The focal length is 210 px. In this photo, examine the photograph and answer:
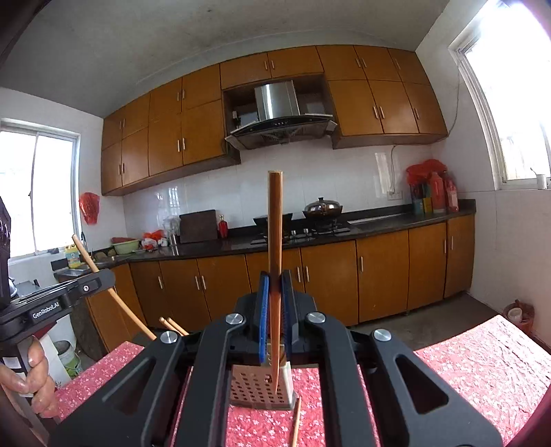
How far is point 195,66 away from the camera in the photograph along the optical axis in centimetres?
157.1

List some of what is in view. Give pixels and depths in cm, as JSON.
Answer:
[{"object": "holder", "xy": [252, 388], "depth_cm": 28.7}]

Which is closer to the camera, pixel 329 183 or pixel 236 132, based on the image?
pixel 236 132

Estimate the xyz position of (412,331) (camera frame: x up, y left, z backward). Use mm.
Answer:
(-755, -956, -1104)

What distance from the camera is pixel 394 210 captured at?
175.2cm

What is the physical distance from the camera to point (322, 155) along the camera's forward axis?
71.76 inches

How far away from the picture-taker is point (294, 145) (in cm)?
184.9

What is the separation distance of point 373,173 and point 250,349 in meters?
2.000

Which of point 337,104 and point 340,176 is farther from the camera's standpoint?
point 340,176

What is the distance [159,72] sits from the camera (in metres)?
1.611

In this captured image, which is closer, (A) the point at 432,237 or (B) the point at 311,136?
(A) the point at 432,237

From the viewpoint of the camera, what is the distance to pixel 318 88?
5.469 ft

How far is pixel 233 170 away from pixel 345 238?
1.202 meters

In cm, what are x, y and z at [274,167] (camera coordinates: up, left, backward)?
(50.2, 0.0, -188.4)

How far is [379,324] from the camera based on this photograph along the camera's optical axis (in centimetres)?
133.1

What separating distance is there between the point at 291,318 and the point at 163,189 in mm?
2352

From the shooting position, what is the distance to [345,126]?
4.717 ft

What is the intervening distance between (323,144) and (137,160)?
177.3 cm
